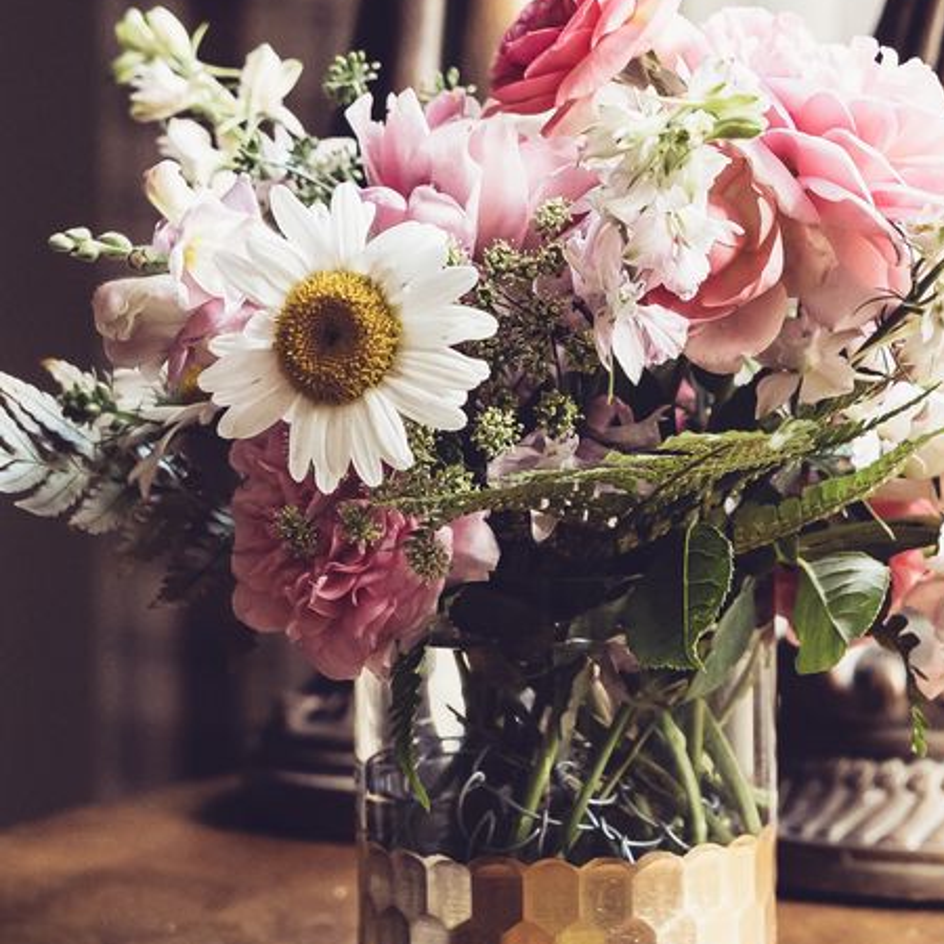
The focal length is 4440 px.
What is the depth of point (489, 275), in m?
0.960
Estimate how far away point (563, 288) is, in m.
0.961
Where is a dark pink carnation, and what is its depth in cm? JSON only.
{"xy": [336, 565], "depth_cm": 95.8}
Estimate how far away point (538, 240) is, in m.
0.970
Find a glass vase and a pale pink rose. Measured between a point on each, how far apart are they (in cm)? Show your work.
Glass vase: pixel (567, 863), depth ≈ 100.1 cm
Pale pink rose: pixel (848, 158), depth ≈ 94.1 cm
Offset in the image plane ≈ 16.9 cm
Depth offset = 100.1 − 94.1 = 6.0 cm
Distance = √(offset in the image plane² + depth offset²) = √(16.9² + 6.0²) = 17.9 cm
